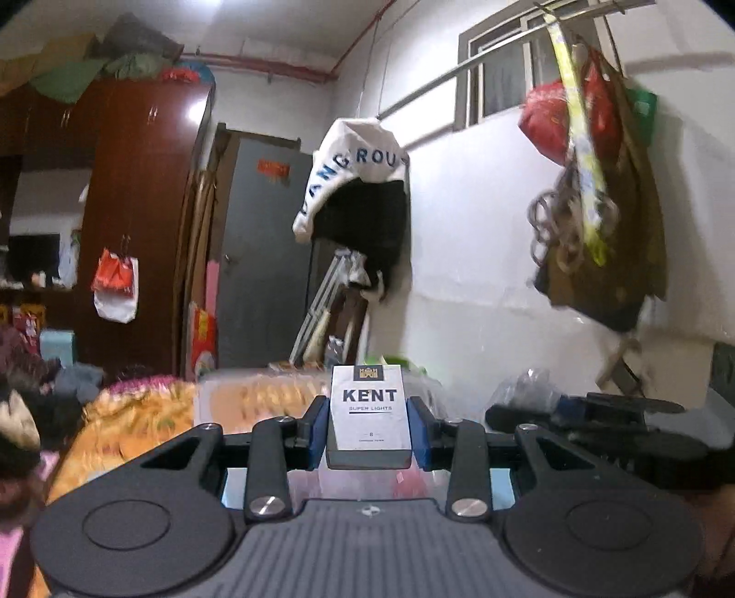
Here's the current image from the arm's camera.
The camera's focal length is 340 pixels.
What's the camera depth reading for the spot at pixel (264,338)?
Around 8.8 ft
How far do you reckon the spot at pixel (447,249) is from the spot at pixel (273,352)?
Around 6.3 ft
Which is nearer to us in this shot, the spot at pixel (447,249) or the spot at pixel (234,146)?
The spot at pixel (447,249)
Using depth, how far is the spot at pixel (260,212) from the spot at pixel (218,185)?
Around 1.5 ft
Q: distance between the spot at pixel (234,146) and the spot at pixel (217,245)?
Around 2.8 ft
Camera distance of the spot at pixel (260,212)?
Around 8.2 ft
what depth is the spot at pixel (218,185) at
Around 8.0 ft
